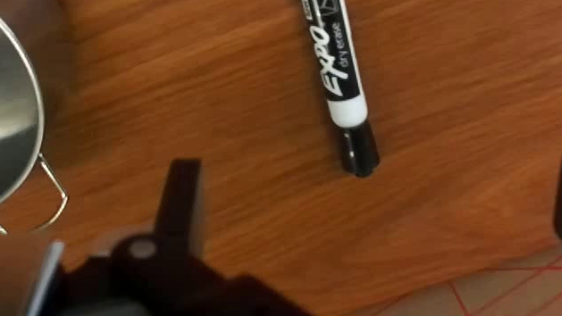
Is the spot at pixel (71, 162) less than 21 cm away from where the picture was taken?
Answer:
No
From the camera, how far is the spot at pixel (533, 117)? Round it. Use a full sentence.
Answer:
The depth of the spot at pixel (533, 117) is 32 cm.
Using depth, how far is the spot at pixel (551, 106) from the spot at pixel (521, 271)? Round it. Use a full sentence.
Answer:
The Euclidean distance from the spot at pixel (551, 106) to the spot at pixel (521, 271) measures 9 cm.
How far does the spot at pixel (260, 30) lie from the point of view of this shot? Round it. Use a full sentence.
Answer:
The spot at pixel (260, 30) sits 29 cm from the camera.
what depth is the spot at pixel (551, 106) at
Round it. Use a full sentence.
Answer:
From the viewpoint of this photo, the spot at pixel (551, 106) is 32 cm away.
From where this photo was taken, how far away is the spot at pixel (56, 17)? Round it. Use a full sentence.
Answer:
In camera coordinates, the spot at pixel (56, 17) has a depth of 27 cm.
